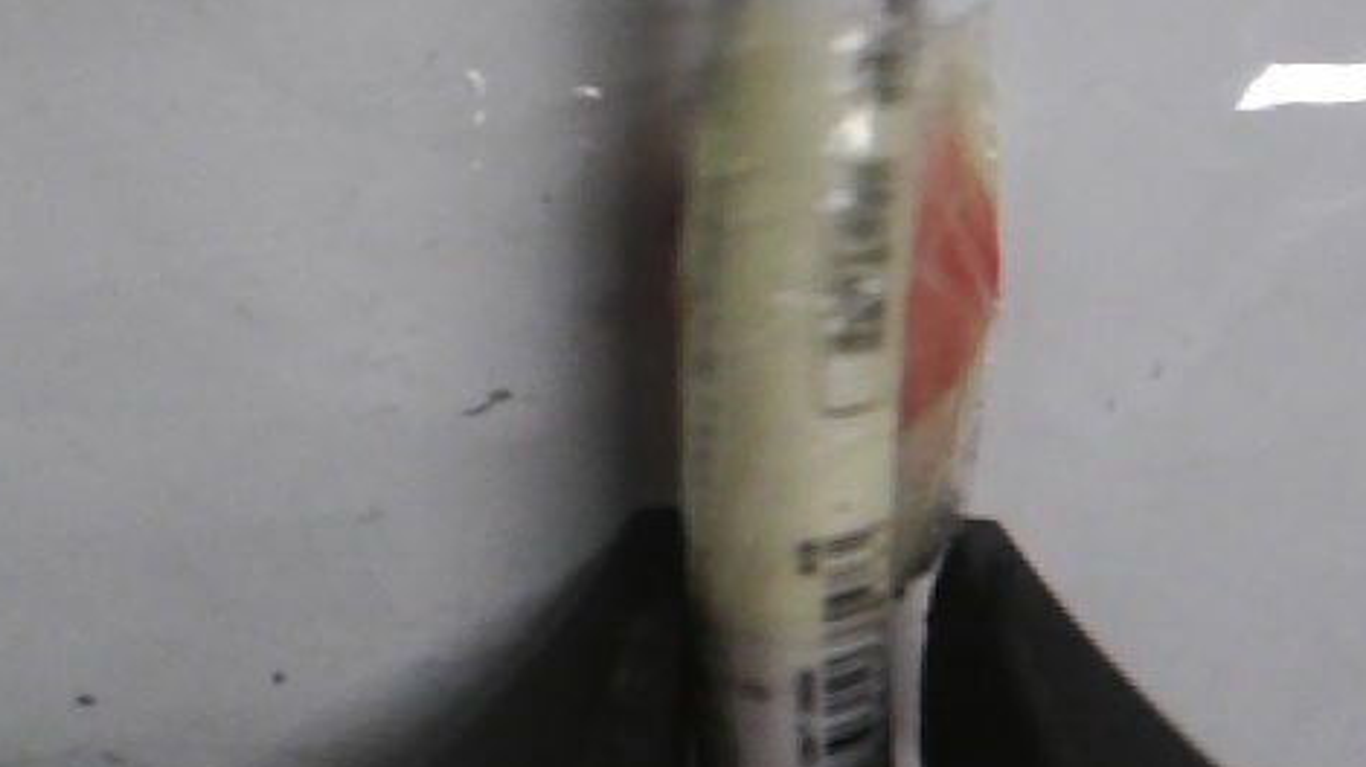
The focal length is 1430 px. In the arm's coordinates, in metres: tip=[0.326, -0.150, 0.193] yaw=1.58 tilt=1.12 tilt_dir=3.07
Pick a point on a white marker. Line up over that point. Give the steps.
White marker: at (826, 451)
Spot straight below the gripper: (807, 622)
Error right in the picture ≈ -0.004 m
Error up in the picture ≈ -0.005 m, ignoring height (the point only appears above the landing spot because of the viewpoint)
Picture right, in the arm's axes = (cos(yaw), sin(yaw)) = (cos(1.58), sin(1.58)) = (-0.009, 1.000)
Picture up, in the arm's axes = (-sin(yaw), cos(yaw)) = (-1.000, -0.009)
Move = error right × picture right + error up × picture up = -0.004 × (-0.009, 1.000) + (-0.005) × (-1.000, -0.009) = (0.005, -0.004) m
New position = tip + move = (0.326, -0.150) + (0.005, -0.004) = (0.331, -0.154) m
Length of the move = √(0.005² + (-0.004)²) = 0.006 m
Lined up before the move (within 0.02 m)? 0.006 < 0.02, so yes
